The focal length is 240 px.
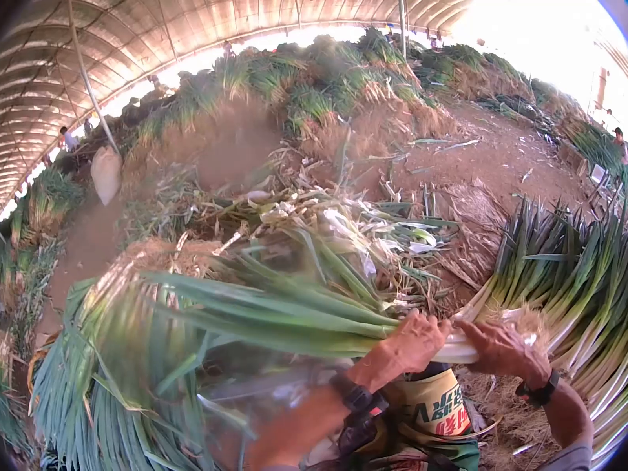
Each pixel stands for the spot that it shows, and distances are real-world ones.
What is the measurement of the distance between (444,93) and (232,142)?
2396 millimetres

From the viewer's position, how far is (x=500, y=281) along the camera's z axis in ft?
2.39

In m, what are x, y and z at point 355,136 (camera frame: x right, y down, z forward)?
(0.279, -0.661, 1.511)

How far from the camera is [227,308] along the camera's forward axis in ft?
1.35

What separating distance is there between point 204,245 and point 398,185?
3.621 feet

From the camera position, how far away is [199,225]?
1285 millimetres

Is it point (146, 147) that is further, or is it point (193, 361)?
point (146, 147)

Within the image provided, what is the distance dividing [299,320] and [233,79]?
7.676 ft

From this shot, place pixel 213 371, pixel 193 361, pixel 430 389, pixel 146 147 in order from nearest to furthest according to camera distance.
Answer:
pixel 430 389 → pixel 193 361 → pixel 213 371 → pixel 146 147

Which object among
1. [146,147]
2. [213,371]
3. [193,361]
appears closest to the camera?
[193,361]

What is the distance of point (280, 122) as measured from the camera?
1.99 metres

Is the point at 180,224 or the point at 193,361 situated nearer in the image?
the point at 193,361

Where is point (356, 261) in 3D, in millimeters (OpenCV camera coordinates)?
(133, 83, 752)

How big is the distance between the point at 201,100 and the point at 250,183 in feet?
4.25

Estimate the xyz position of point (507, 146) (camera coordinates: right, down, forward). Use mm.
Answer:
(1581, -746, 1404)

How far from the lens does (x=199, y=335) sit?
0.46 metres

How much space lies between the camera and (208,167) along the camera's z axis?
5.589ft

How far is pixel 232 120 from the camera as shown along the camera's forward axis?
6.319 feet

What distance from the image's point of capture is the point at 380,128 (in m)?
1.60

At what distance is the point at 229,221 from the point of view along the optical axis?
129.7 centimetres

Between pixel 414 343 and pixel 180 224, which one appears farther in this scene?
pixel 180 224

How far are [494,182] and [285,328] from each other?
1.55 meters

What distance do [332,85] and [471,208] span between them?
1405 millimetres
